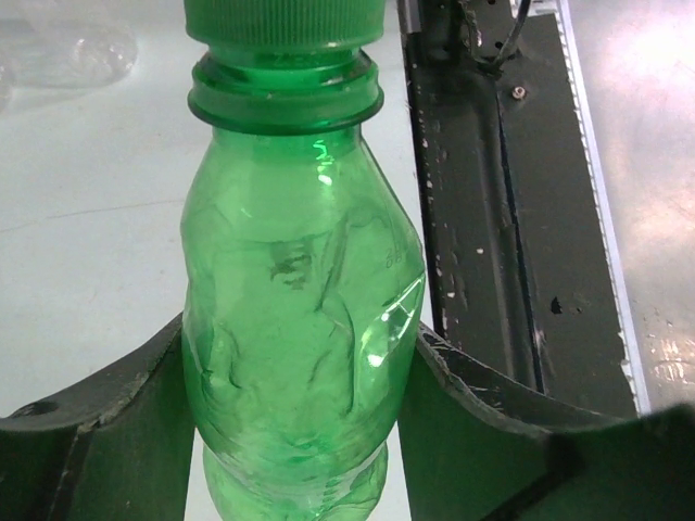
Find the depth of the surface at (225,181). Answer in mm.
The distance from the camera to the surface at (225,181) is 73 millimeters.
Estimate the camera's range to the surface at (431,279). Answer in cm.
The z-distance from the camera to the surface at (431,279) is 33.8 centimeters.
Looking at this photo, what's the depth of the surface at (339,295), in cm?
From the lens, the surface at (339,295) is about 8.4 centimeters away.
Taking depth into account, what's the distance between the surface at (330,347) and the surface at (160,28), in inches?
The real-world distance between the surface at (330,347) and the surface at (160,28) is approximately 15.4 inches.
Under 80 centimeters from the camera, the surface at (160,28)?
Yes
